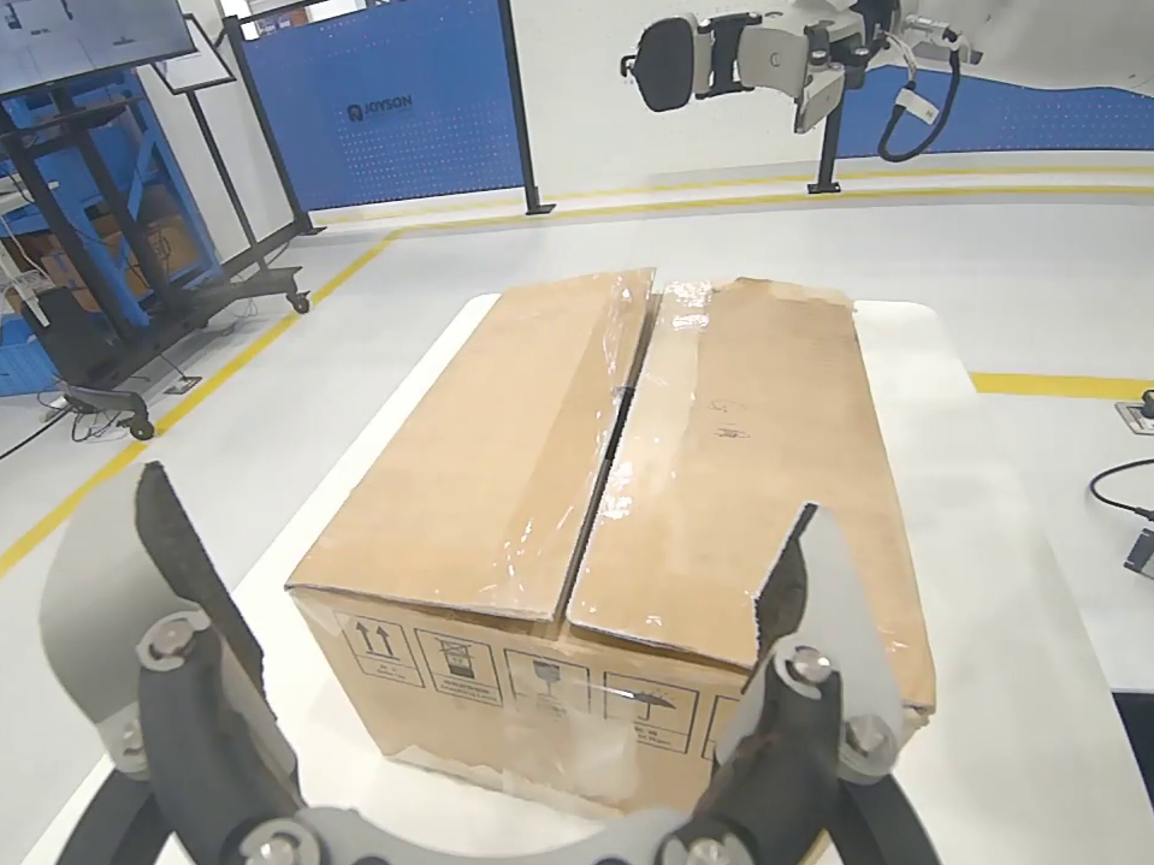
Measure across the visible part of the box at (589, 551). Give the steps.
Real size ≈ 25.8 cm
Edges: (303, 613), (892, 487)
Apparent size = √((892 - 303)² + (613 - 487)²) = 602 px
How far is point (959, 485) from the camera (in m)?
0.438
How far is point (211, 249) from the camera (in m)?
2.869
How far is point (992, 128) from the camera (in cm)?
230.7
